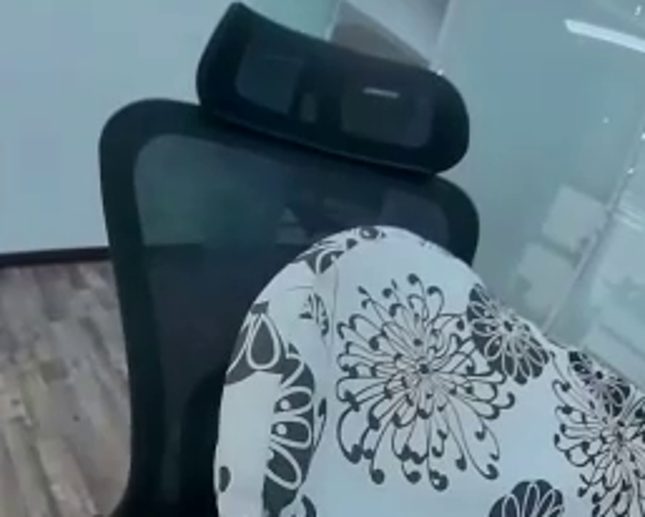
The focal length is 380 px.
straight-line distance the surface at [222, 41] to the surface at [131, 317]: 300 millimeters
farther one between the surface at [131, 317] and the surface at [48, 99]: The surface at [48, 99]
estimated depth of the surface at [520, 181]: 1913 millimeters
range to the surface at [222, 41]: 382 millimeters
the surface at [16, 405] depth: 922 millimeters
closest between the surface at [63, 297] and the surface at [405, 121]: The surface at [405, 121]
